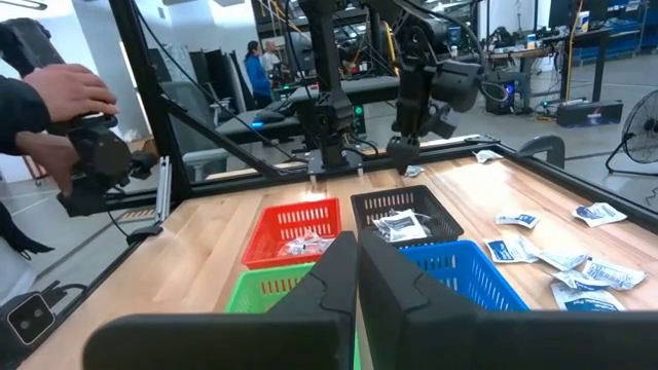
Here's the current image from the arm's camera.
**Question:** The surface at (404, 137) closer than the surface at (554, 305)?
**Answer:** No

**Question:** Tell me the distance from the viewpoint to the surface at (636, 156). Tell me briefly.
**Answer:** 2.46 m or so.

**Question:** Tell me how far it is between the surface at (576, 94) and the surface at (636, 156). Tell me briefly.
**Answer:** I'd say 1.62 m.

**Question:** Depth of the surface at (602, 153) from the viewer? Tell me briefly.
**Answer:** 2.79 m or so.

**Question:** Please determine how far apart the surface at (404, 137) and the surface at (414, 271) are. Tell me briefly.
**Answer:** Straight line: 0.56 m.

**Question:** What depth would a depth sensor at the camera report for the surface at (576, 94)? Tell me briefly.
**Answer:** The camera is 3.76 m from the surface at (576, 94).

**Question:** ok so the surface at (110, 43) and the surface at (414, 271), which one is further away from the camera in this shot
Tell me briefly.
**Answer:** The surface at (110, 43) is the farther one.

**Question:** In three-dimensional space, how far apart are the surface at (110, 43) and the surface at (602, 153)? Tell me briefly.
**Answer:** roughly 5.70 m

